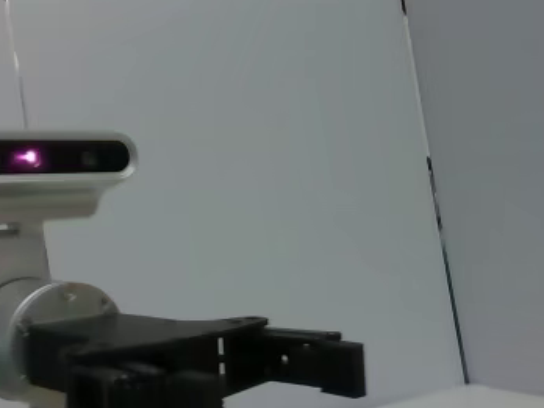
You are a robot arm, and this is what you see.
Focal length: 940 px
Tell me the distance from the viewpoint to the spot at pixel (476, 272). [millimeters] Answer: Approx. 967mm.
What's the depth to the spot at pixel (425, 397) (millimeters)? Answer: Approx. 979mm.
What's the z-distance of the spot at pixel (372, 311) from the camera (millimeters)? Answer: Approx. 979mm.
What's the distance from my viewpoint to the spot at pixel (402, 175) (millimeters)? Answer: Approx. 999mm.
